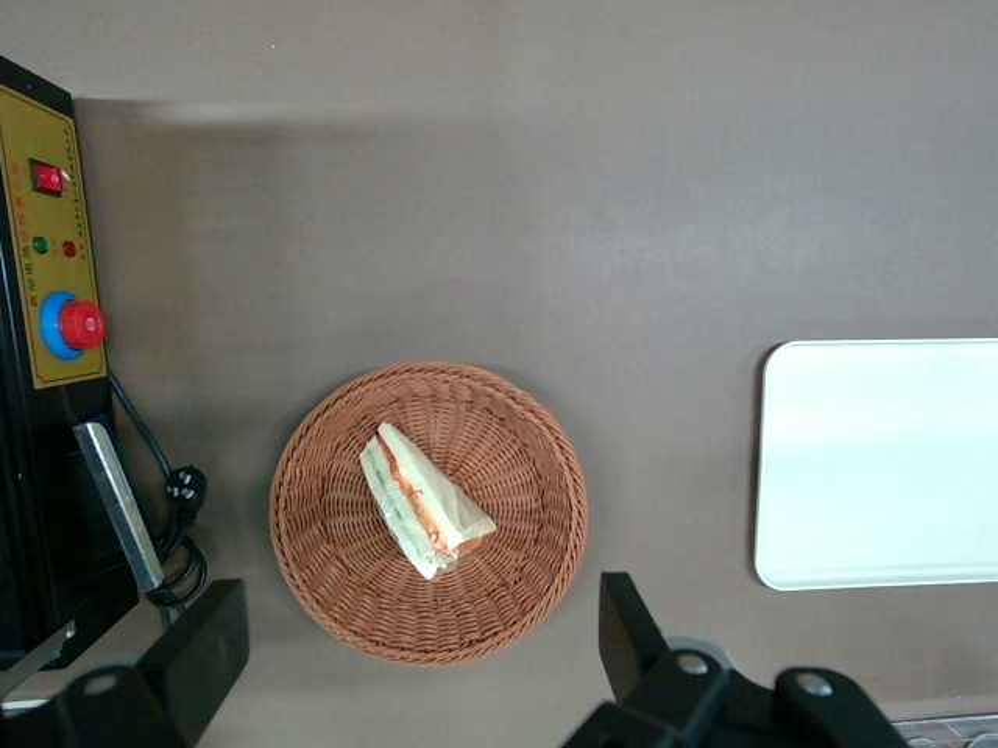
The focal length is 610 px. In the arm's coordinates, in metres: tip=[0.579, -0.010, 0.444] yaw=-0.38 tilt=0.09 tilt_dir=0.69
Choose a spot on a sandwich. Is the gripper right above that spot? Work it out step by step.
Sandwich: at (423, 501)
Going straight down, the gripper lands at: (468, 399)
Offset right in the image ≈ -0.040 m
Offset up in the image ≈ -0.078 m
Image right, in the arm's axes = (cos(yaw), sin(yaw)) = (cos(-0.38), sin(-0.38)) = (0.929, -0.371)
Image up, in the arm's axes = (-sin(yaw), cos(yaw)) = (0.371, 0.929)
Move = offset right × image right + offset up × image up = -0.040 × (0.929, -0.371) + (-0.078) × (0.371, 0.929) = (-0.066, -0.058) m
Target = tip + move = (0.579, -0.010) + (-0.066, -0.058) = (0.513, -0.068) m
Distance to move = √((-0.066)² + (-0.058)²) = 0.088 m
Lined up (within 0.02 m)? 0.088 ≥ 0.02, so no
